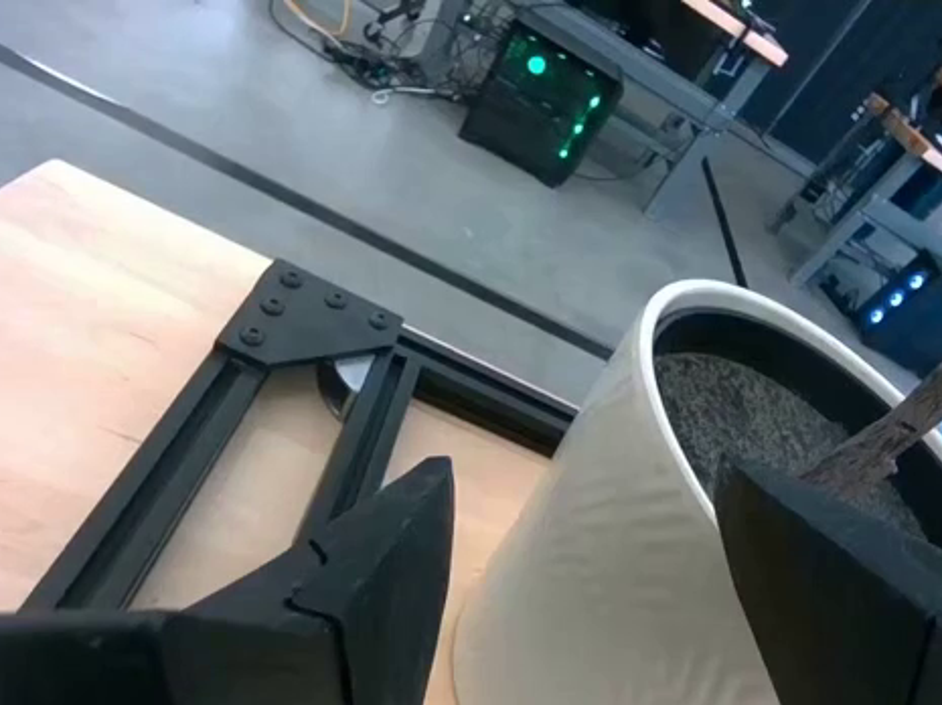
Prompt: In its own camera frame, must the tool tip rise or drop to point straight at the plant pot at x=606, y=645?
Response: Down.

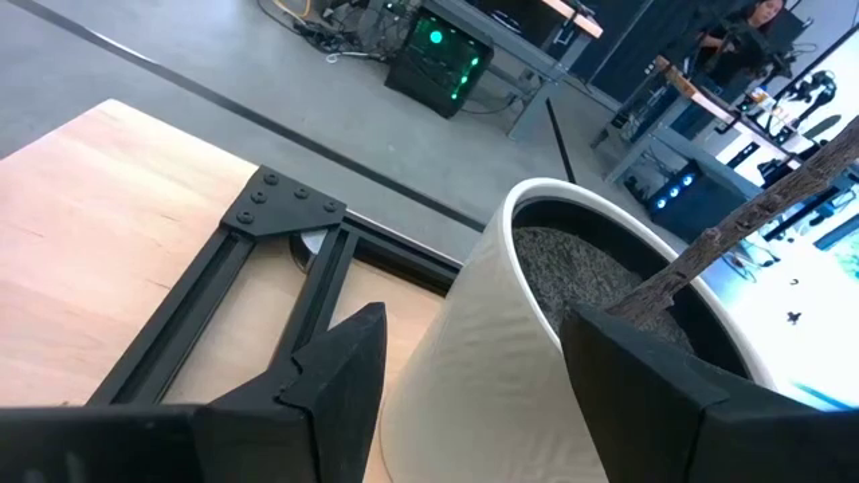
Prompt: In its own camera frame, must the tool tip rise or drop to point straight at the plant pot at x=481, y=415?
Response: Down.

